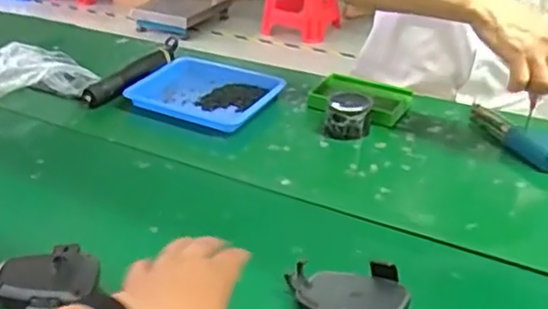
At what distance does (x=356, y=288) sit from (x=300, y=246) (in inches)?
4.62

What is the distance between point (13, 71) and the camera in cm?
99.9

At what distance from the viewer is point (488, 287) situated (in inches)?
24.97

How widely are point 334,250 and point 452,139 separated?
30.3 cm

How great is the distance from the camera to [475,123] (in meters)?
0.92

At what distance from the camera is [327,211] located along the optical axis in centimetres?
73.8

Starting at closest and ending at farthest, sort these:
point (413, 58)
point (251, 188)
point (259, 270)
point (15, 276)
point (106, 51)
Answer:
point (15, 276) < point (259, 270) < point (251, 188) < point (413, 58) < point (106, 51)

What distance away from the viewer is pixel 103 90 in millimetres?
968

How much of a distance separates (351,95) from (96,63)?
0.62 m

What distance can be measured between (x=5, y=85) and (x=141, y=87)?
9.10 inches

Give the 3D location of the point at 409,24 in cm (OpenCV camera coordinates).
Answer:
(24.3, -23.4, 111.7)

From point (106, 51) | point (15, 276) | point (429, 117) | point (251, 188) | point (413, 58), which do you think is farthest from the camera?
point (106, 51)

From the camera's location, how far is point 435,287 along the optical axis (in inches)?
24.86

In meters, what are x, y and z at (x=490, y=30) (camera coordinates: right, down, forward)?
(0.265, -0.153, 0.772)

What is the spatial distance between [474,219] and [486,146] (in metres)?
0.18

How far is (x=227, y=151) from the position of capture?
2.772 feet

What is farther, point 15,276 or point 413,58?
point 413,58

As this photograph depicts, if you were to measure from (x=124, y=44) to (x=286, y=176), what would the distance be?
24.93 inches

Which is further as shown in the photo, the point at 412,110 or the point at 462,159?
the point at 412,110

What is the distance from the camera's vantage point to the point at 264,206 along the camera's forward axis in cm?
73.8

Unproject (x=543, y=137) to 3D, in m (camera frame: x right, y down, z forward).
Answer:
(0.347, -0.022, 0.817)

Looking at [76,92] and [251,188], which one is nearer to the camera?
[251,188]

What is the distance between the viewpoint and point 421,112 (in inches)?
37.39
